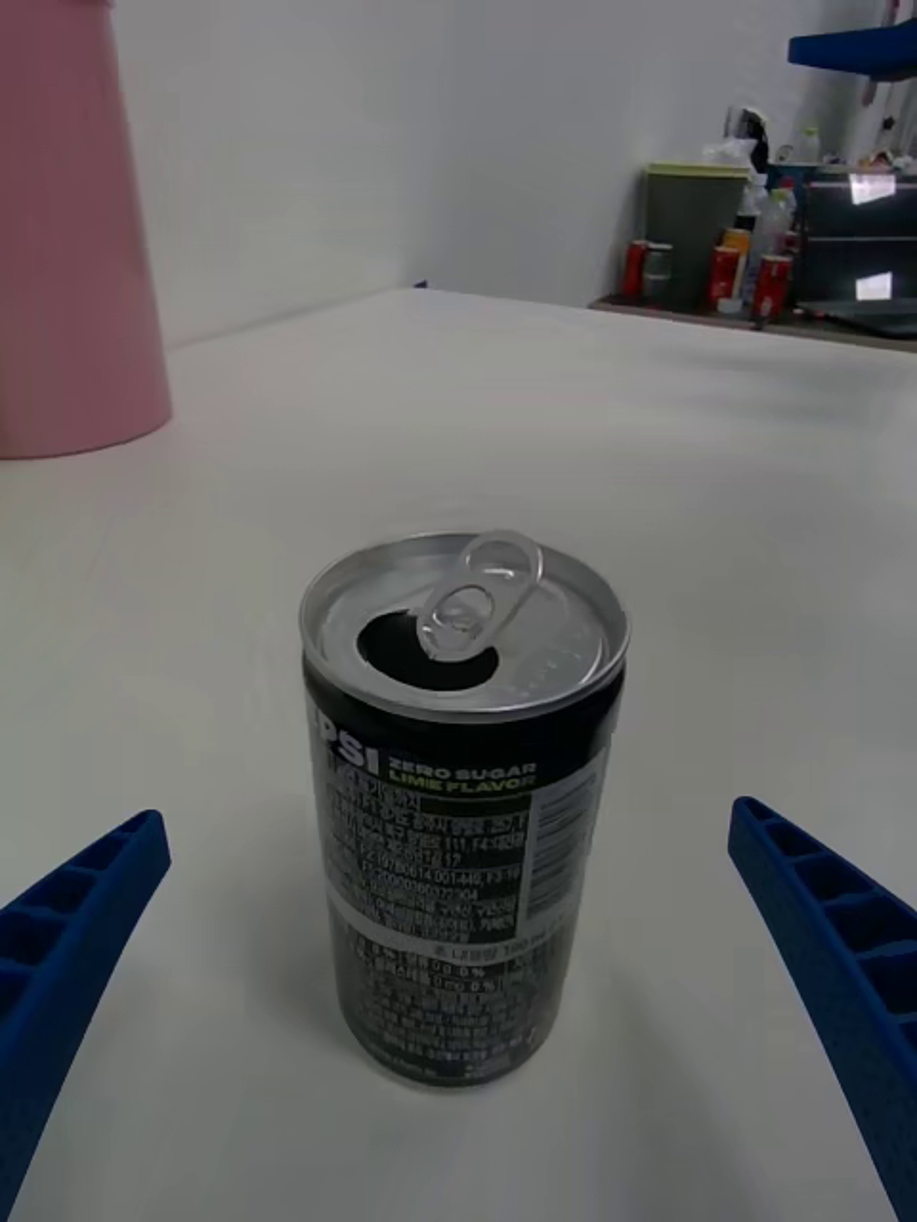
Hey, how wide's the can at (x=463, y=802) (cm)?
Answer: 4.8 cm
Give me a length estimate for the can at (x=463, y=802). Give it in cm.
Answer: 11.1 cm
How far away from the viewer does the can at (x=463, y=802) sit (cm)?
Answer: 10.9 cm
